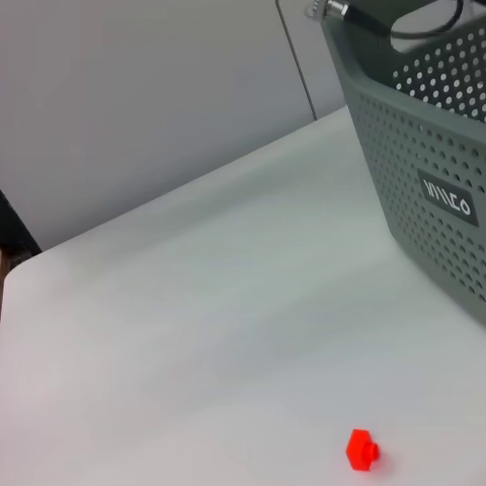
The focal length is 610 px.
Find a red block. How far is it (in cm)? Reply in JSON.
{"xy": [362, 449], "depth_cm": 32.9}
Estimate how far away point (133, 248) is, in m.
0.664
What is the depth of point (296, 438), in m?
0.368
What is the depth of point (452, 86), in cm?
50.7
